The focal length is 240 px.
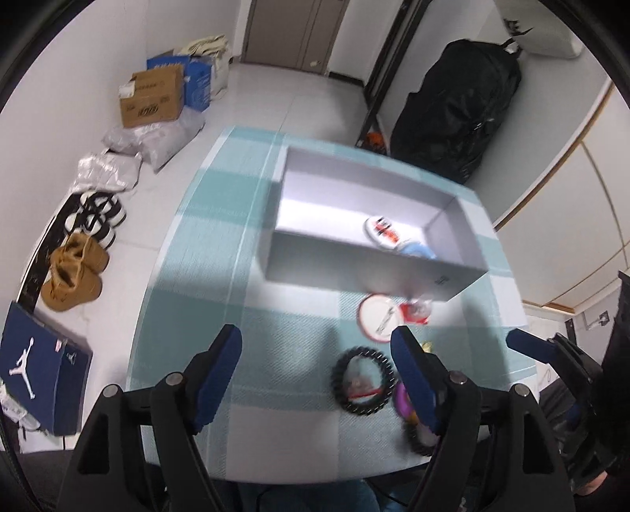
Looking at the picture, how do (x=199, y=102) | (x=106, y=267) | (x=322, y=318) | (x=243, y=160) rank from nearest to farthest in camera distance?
(x=322, y=318)
(x=243, y=160)
(x=106, y=267)
(x=199, y=102)

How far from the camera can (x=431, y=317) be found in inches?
8.15

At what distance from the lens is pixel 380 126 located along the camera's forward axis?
120.3cm

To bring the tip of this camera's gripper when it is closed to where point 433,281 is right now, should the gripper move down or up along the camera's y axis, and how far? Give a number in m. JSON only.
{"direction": "up", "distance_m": 0.025}

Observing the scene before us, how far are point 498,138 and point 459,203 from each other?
1.286 ft

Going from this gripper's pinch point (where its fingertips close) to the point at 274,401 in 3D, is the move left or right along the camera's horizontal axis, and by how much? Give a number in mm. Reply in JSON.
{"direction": "left", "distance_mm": 26}

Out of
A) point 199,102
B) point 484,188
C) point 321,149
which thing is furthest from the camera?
point 199,102

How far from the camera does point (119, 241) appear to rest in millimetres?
578

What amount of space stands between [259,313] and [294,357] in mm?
41

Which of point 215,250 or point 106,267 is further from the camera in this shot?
point 106,267

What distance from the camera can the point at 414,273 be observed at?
17.1cm

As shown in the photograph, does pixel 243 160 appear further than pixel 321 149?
No

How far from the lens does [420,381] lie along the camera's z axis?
0.073 m

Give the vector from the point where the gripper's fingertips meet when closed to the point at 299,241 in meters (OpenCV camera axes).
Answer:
(-0.008, -0.051, 0.012)

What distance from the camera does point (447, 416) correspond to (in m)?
0.056

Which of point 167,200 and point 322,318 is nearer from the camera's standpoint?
point 322,318

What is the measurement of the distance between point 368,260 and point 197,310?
126mm

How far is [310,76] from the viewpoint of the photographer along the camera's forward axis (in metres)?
1.727

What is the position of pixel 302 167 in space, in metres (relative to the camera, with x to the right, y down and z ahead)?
(-0.011, -0.090, 0.203)

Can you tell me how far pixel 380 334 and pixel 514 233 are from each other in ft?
1.641

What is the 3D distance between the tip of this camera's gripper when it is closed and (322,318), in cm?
5.3

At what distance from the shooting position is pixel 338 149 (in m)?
0.317

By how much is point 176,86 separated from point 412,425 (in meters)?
1.146

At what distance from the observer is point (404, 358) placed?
0.294 feet

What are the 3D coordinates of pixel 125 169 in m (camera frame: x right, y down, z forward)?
(-0.703, -0.368, 0.640)

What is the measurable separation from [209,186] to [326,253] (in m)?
0.153

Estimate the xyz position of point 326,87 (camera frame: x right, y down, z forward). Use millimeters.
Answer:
(98, -1520, 1618)
